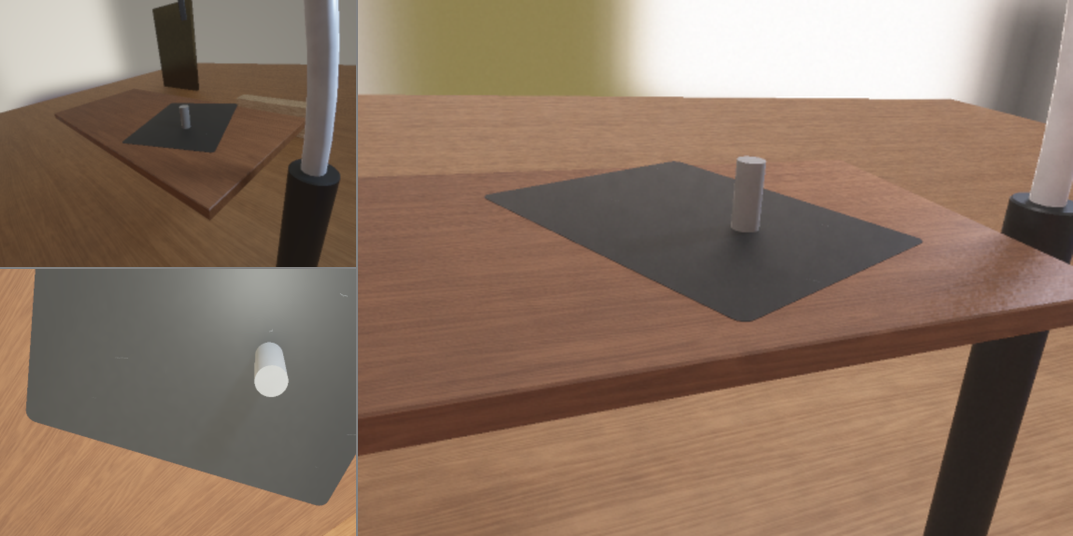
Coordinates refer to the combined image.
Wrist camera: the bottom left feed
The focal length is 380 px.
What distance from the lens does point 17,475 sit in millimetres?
542

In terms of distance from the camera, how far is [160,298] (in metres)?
0.406

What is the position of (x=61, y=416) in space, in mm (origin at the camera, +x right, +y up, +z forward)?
(-137, -18, 488)

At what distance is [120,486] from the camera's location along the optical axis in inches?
20.47

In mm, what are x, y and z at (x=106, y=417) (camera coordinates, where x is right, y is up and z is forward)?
(-83, -20, 478)

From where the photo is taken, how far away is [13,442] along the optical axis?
0.518m

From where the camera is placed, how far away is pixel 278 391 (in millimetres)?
342

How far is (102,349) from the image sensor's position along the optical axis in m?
0.442

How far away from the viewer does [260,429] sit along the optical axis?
44.6 cm

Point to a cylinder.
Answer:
(270,370)

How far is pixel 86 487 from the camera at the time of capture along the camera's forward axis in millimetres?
531

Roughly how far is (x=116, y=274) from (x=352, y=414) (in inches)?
11.70
